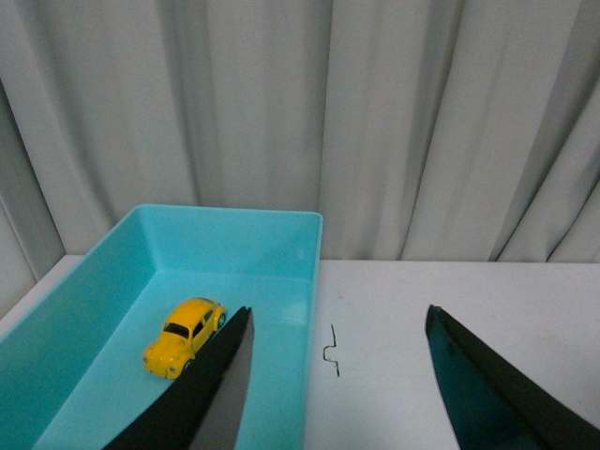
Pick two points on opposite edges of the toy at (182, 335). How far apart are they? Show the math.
Actual size ≈ 9.4 cm
Edges: (152, 372), (212, 300)
Size in pixels = √((212 - 152)² + (372 - 300)²) = 94 px
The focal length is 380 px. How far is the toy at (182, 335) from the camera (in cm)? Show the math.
Distance from the camera = focal length · actual size / size in pixels = 380 · 9.4 / 94 = 38.0 cm
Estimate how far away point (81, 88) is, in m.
0.429
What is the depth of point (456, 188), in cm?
47.3
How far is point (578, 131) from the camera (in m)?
0.430
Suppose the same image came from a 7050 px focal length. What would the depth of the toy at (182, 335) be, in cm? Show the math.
Distance from the camera = focal length · actual size / size in pixels = 7050 · 9.4 / 94 = 705.0 cm
